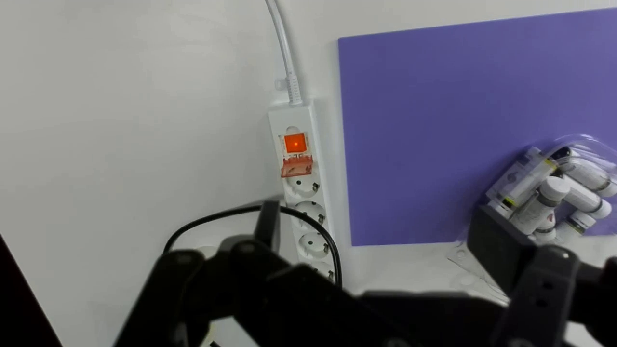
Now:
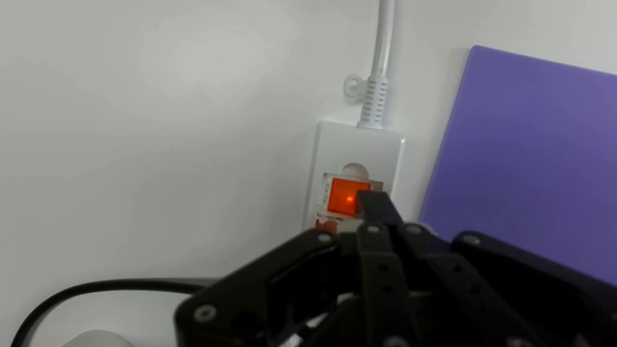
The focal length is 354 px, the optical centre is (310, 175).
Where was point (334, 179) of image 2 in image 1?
[285, 136]
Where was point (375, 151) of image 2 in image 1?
[298, 117]
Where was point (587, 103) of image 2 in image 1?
[411, 48]
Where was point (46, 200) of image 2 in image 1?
[150, 189]
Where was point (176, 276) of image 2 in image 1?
[230, 208]
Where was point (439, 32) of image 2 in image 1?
[317, 36]
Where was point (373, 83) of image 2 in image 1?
[288, 80]
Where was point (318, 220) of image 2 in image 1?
[284, 159]
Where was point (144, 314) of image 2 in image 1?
[221, 232]
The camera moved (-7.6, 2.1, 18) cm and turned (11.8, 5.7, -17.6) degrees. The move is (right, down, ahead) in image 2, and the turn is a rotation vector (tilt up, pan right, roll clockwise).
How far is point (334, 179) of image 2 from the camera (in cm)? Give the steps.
Match in image 1: (285, 136)
Lens distortion: small
Corrected for the turn = (285, 136) rotated by (-11.8, -5.7, 17.6) degrees = (252, 197)
Shift in x = 252 - 334 = -82 px
Pixels from centre = 252 - 310 = -58 px
Depth = (focal length × move right - pixels from centre × move ahead) / shift = (354 × (-7.6) - (-58) × 18) / (-82) = (-2690.4 - (-1044)) / (-82) = -1646.4 / (-82) = 20.1 cm
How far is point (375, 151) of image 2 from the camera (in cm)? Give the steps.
Match in image 1: (298, 117)
Lens distortion: small
Corrected for the turn = (298, 117) rotated by (-11.8, -5.7, 17.6) degrees = (270, 183)
Shift in x = 270 - 375 = -105 px
Pixels from centre = 270 - 310 = -40 px
Depth = (focal length × move right - pixels from centre × move ahead) / shift = (354 × (-7.6) - (-40) × 18) / (-105) = (-2690.4 - (-720)) / (-105) = -1970.4 / (-105) = 18.8 cm
